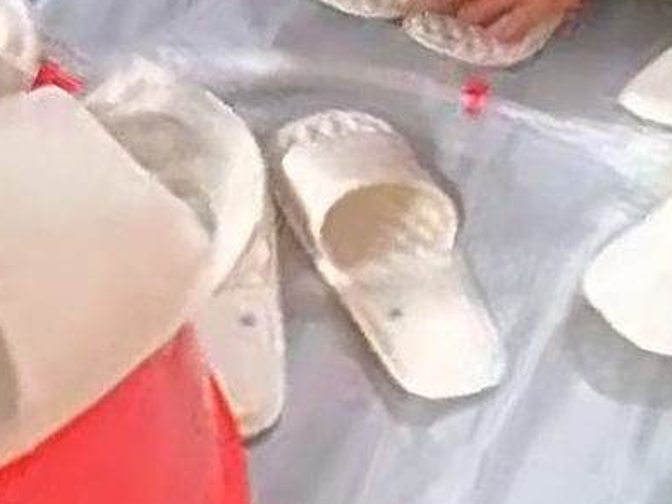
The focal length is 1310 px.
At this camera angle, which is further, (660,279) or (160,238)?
(660,279)

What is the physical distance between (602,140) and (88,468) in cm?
43.1

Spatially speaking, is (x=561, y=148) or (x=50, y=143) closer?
(x=50, y=143)

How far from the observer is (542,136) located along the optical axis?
91.0cm

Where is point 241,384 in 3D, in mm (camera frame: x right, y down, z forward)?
(-54, 76, 753)

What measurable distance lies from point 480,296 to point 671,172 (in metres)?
0.156

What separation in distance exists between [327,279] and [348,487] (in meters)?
0.137

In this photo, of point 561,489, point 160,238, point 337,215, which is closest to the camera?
point 160,238

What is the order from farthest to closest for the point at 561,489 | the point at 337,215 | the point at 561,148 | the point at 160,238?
the point at 561,148, the point at 337,215, the point at 561,489, the point at 160,238

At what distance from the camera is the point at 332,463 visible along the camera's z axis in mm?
741

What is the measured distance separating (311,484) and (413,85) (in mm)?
331

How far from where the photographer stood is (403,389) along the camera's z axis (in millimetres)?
766

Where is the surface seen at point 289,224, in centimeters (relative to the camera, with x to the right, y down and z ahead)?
(-2.9, -1.7, 82.1)

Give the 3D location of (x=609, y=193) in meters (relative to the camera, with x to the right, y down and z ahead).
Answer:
(0.175, -0.037, 0.842)

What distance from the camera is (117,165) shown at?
0.479 metres

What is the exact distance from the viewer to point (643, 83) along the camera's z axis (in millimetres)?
923

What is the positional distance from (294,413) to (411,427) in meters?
0.068

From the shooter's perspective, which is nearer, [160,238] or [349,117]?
[160,238]

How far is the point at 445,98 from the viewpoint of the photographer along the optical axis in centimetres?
93.2

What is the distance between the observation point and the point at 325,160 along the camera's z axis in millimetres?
847

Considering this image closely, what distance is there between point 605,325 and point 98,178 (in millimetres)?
402

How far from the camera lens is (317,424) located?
753 millimetres

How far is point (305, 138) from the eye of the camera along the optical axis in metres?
0.888
